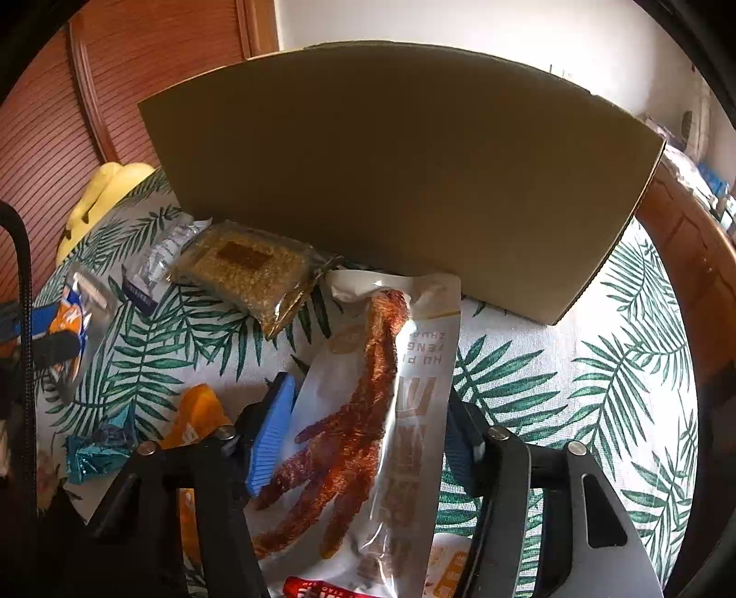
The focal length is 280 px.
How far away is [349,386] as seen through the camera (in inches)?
3.83

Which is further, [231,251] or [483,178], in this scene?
[231,251]

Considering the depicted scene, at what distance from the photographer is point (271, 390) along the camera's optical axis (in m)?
0.10

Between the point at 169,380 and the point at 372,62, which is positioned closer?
the point at 372,62

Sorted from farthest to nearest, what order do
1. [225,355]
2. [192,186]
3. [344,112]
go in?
[192,186] → [225,355] → [344,112]

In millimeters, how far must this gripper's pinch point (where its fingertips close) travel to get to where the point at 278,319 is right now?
50

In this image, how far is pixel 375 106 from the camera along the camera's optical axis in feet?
0.28

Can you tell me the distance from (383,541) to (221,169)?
0.656 ft

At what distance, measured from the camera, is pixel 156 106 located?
114mm

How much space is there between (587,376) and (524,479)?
4.32 inches

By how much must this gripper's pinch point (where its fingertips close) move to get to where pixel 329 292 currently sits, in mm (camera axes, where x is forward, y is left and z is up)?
(29, 19, 43)

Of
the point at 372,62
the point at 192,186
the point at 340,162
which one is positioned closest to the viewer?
the point at 372,62

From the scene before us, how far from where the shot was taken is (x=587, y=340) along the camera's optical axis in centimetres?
13.1

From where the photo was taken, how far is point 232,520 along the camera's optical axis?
0.141 feet

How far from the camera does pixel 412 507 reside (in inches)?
2.82

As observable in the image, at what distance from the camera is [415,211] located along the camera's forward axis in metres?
0.12

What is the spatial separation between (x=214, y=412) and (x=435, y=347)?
0.336 ft

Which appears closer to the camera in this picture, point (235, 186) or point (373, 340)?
point (373, 340)

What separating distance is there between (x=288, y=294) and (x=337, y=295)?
0.03 meters

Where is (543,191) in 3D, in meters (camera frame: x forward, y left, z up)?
(0.084, -0.068, 0.043)

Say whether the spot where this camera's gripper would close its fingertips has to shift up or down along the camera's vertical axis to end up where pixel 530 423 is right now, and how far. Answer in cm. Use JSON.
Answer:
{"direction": "down", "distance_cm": 2.0}

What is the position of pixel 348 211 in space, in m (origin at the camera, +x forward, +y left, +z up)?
(0.137, 0.006, 0.047)

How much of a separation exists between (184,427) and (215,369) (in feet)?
0.12

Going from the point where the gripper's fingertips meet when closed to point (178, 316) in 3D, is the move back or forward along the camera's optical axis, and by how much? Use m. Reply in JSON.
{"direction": "forward", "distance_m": 0.024}

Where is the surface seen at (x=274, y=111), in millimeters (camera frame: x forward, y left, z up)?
(101, 39, 87)

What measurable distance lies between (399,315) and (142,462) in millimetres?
109

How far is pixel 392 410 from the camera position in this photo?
8.9cm
